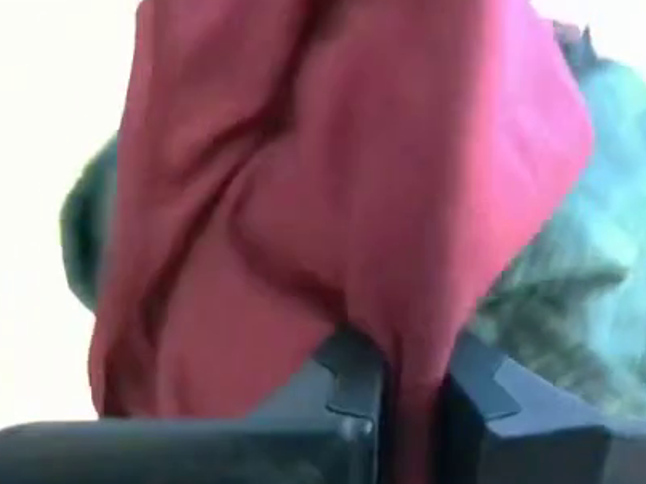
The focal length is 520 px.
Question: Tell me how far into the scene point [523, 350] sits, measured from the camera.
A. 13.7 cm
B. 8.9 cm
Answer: A

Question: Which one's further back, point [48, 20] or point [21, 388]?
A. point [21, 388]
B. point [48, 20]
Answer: B

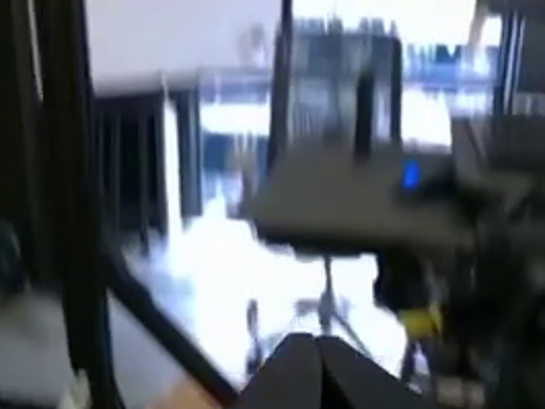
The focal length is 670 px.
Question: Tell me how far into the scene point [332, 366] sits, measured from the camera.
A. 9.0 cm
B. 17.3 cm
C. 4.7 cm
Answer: A

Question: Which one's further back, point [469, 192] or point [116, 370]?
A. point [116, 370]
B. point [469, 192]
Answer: B

